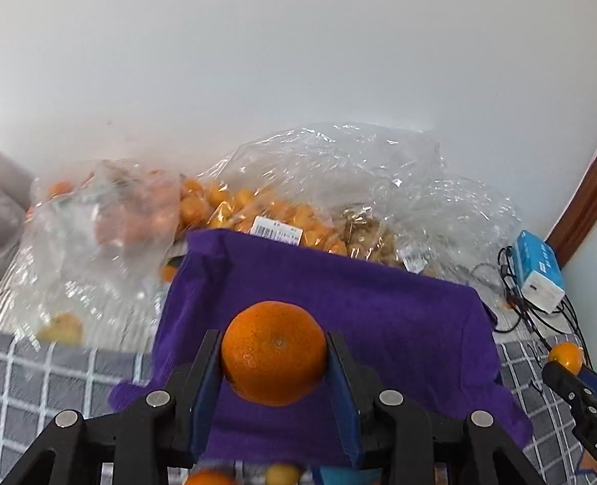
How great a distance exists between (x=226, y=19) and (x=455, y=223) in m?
0.402

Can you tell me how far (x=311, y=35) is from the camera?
0.311 metres

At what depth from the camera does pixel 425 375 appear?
28.5 cm

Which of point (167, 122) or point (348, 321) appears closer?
point (348, 321)

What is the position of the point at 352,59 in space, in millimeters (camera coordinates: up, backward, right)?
(224, -334, 70)

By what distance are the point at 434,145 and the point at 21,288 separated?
532 mm

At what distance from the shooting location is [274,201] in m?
0.374

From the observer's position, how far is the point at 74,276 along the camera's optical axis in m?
0.240

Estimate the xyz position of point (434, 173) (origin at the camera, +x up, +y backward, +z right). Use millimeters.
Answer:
(98, -406, 192)

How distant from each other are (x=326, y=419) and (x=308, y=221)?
8.72 inches

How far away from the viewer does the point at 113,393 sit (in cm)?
16.7

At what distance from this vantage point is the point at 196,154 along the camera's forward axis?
1.304ft

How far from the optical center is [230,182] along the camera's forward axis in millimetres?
352

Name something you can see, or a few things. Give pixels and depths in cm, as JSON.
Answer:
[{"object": "purple cloth", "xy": [380, 313], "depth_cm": 33.4}]

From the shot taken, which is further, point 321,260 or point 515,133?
point 515,133

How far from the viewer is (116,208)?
276 mm

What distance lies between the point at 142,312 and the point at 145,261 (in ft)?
0.161

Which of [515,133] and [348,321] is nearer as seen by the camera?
[348,321]
